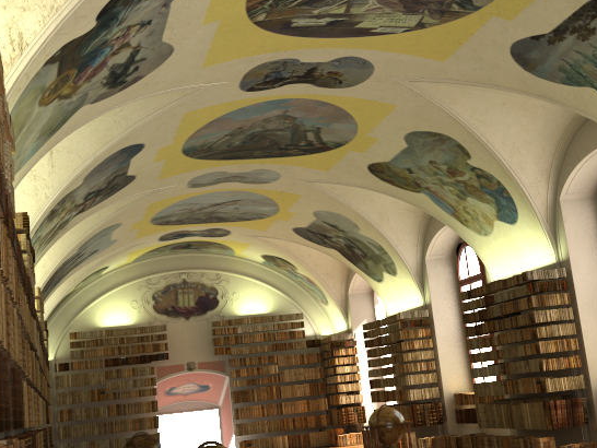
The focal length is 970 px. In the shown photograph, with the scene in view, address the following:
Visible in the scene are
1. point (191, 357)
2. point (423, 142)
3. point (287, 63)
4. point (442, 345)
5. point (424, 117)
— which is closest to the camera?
point (287, 63)

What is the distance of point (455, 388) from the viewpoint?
89.0 ft

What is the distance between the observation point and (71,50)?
1121cm

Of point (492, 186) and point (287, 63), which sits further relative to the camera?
point (492, 186)

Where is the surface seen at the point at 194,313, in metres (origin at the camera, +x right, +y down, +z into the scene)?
(-3.85, 3.27, 35.86)

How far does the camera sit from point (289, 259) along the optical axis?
34.6 m

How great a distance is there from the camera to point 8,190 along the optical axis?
8.61 m

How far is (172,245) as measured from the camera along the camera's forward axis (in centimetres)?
3417

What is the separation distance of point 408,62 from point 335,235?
13.0 metres

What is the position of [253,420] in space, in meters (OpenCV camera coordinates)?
(-1.66, 7.12, 35.60)

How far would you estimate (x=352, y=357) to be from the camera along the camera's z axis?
34657mm

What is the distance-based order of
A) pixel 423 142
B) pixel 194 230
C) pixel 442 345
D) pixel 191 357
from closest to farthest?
pixel 423 142
pixel 442 345
pixel 194 230
pixel 191 357

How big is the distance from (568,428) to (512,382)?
143cm

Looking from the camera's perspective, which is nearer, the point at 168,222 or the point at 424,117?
the point at 424,117

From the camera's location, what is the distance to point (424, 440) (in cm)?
2631

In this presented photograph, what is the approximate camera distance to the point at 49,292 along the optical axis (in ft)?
92.4

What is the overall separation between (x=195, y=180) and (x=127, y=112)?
7.80 metres

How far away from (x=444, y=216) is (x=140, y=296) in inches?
606

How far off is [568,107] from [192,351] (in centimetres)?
2180

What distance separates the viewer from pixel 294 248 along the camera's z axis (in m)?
33.7

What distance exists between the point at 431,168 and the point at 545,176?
2703mm

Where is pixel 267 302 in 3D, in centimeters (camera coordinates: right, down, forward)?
(-118, 293, 3658)

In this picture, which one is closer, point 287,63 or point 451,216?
point 287,63
